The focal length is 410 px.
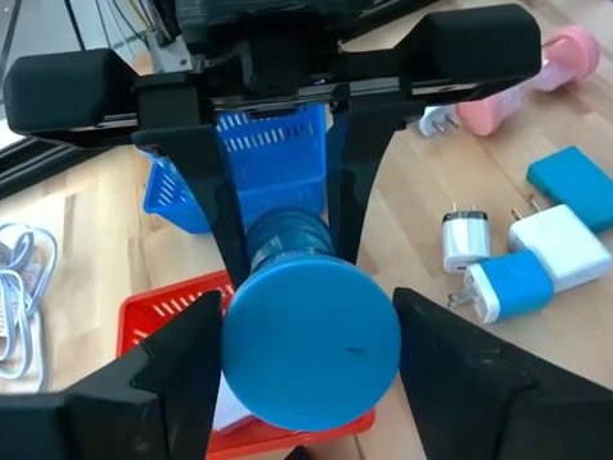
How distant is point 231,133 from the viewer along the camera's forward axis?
381 mm

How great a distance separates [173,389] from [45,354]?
1.157 ft

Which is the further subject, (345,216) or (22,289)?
(22,289)

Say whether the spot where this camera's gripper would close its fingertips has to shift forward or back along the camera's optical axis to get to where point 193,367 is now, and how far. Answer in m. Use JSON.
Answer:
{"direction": "back", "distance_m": 0.040}

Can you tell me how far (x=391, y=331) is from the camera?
0.314 ft

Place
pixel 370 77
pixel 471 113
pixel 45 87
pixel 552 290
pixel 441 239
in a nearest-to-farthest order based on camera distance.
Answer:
pixel 45 87, pixel 370 77, pixel 552 290, pixel 441 239, pixel 471 113

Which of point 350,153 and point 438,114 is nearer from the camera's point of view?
point 350,153

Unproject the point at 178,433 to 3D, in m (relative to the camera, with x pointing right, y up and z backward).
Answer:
(-0.020, -0.032, -0.062)

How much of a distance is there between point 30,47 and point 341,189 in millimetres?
3312

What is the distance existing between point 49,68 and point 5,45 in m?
3.55

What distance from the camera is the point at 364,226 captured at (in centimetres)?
33.1

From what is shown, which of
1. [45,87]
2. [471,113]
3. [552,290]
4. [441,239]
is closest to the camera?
[45,87]

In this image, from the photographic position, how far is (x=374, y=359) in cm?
9.6

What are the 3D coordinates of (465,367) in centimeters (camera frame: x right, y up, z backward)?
(2.6, -2.3, -7.1)

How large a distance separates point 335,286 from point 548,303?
0.23m

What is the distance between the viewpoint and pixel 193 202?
0.31 m

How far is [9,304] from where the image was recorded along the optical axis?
1.141 ft

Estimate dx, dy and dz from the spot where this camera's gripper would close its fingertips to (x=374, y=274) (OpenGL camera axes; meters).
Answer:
(0.048, -0.012, -0.198)

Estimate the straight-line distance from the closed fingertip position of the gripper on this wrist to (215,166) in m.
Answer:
0.07

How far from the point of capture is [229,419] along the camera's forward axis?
253 millimetres

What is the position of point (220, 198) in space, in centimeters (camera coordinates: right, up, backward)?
(-3.2, 1.2, -15.1)

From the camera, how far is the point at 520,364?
6.9 cm

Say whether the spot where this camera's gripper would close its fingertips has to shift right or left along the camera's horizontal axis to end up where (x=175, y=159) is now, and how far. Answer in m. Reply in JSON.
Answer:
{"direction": "left", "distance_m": 0.047}

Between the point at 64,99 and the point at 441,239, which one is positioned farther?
the point at 441,239

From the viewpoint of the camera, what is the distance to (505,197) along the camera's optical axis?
31.7 cm

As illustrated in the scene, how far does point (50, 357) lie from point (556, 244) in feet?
1.27

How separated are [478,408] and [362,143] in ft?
0.33
